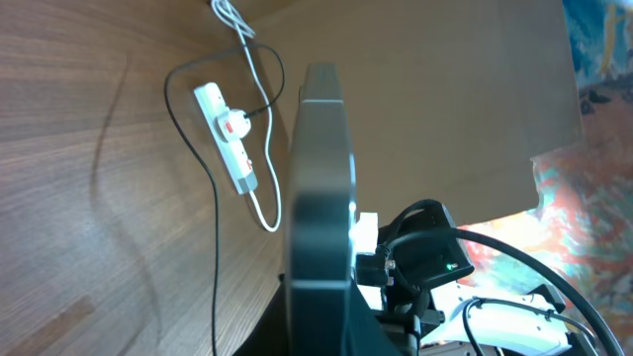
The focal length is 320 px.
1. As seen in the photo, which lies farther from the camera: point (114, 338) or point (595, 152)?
Point (595, 152).
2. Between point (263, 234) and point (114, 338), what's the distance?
35.5 cm.
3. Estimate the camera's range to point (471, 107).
87.9 cm.
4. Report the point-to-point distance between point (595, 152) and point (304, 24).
231.6 cm.
